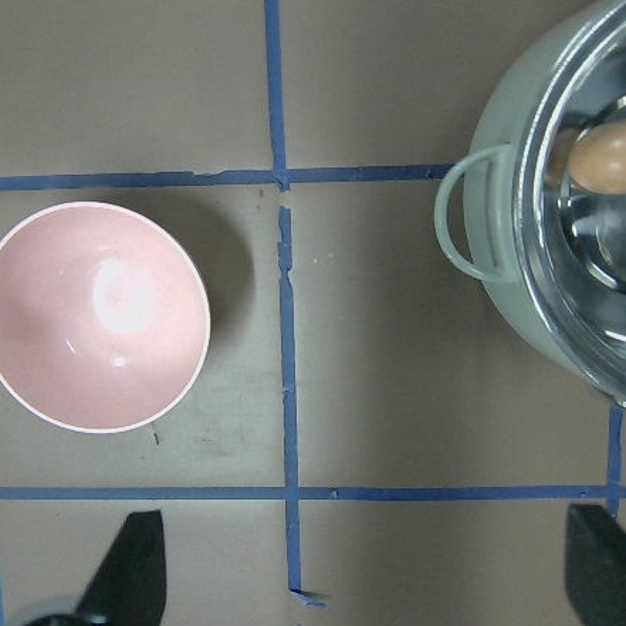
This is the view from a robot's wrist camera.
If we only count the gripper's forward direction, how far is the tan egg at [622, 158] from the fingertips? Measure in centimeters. about 23.0 centimeters
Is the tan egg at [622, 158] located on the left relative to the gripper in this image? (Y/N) N
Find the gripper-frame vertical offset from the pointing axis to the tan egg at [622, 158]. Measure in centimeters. 10.7 centimeters up
